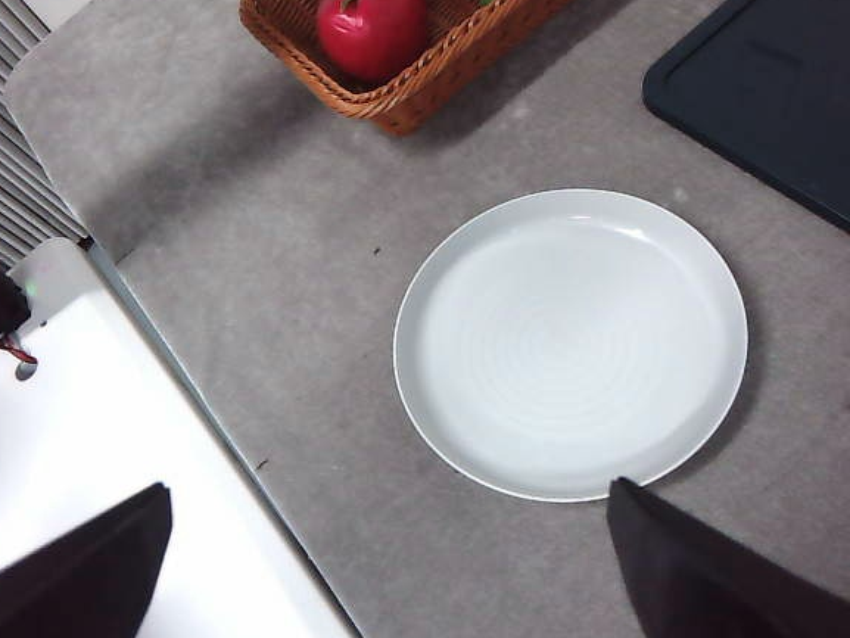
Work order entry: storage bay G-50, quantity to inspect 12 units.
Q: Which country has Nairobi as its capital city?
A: Nairobi is the capital city of Kenya.
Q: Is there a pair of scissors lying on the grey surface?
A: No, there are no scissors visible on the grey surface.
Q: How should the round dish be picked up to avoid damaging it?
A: It should be gripped gently but securely by its rim and kept level while it is lifted.
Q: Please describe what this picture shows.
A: The picture shows a pale round plate on a grey surface, with part of a wicker basket holding a red fruit-like object, the corner of a dark flat board, and two dark gripper fingers at the lower edge.
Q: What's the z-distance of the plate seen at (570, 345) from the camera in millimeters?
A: 373 mm
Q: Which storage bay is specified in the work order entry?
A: Storage bay G-50
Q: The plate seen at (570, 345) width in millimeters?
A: 187 mm
